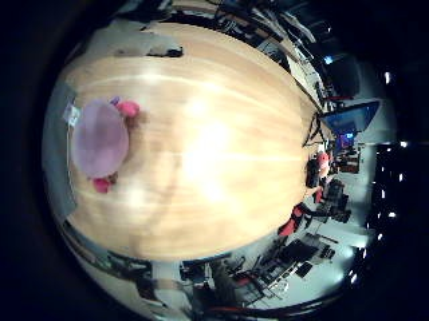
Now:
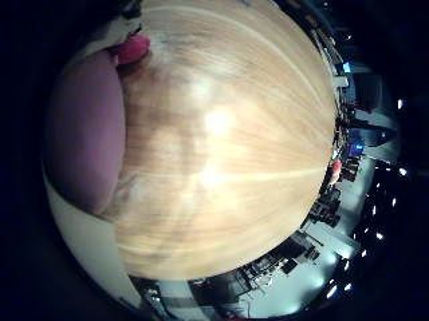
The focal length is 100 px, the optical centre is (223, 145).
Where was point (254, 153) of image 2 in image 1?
[194, 140]
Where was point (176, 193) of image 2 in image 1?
[159, 158]
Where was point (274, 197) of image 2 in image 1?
[220, 170]
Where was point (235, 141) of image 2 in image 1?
[183, 135]
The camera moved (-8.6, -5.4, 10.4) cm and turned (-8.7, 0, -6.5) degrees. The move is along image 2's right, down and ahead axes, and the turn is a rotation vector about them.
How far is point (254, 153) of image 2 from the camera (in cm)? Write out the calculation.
In image 1: (194, 140)
Lens distortion: small
Without the rotation = (194, 140) rotated by (8.7, 0, 6.5) degrees = (195, 121)
Shift in x = 195 − 254 = -59 px
Pixels from centre = 195 − 223 = -28 px
Depth = (focal length × move right − pixels from centre × move ahead) ÷ shift = (100 × (-8.6) − (-28) × 10.4) ÷ (-59) = (-860 − (-291.2)) ÷ (-59) = -568.8 ÷ (-59) = 9.6 cm
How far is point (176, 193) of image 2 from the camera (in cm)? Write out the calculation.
In image 1: (159, 158)
Lens distortion: too large to triangulate
Depth by eye ≈ 7.1 cm
